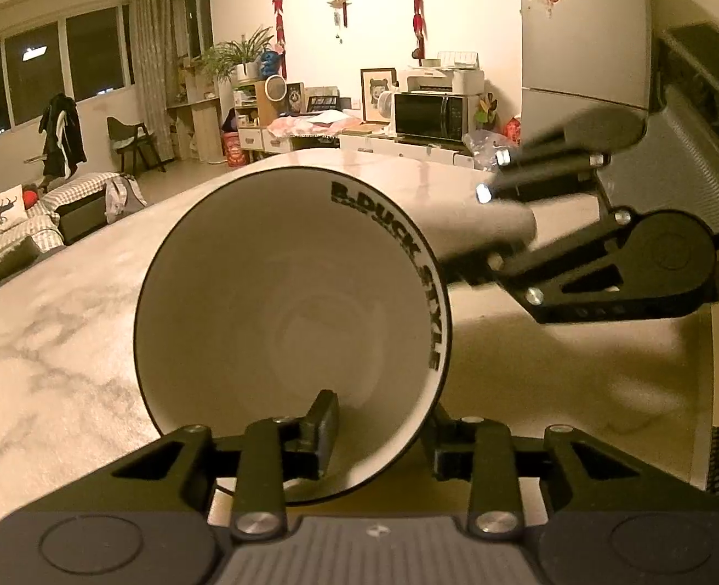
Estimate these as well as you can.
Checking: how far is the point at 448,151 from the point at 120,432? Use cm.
252.7 centimetres.
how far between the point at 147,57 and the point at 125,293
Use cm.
643.5 centimetres.
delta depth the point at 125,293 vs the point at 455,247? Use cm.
12.8 centimetres.
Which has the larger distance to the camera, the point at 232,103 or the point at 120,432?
The point at 232,103.
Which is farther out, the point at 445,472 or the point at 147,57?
The point at 147,57.
